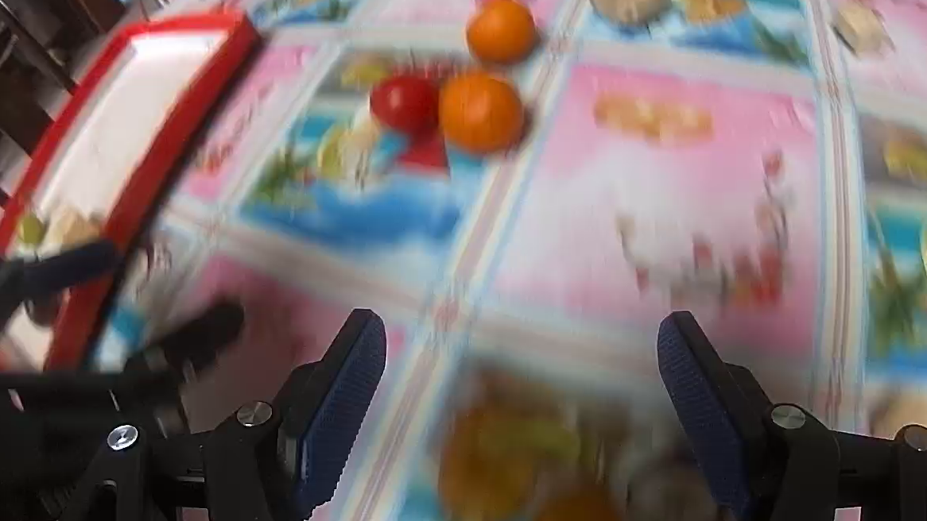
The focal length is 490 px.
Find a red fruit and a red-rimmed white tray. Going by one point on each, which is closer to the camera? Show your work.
Red fruit: pixel (402, 101), depth ≈ 20.9 cm
Red-rimmed white tray: pixel (106, 158), depth ≈ 27.2 cm
Comparison: 20.9 < 27.2
Closer to the camera: red fruit
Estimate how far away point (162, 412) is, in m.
0.093
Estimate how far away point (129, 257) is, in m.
0.218
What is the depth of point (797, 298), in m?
0.152
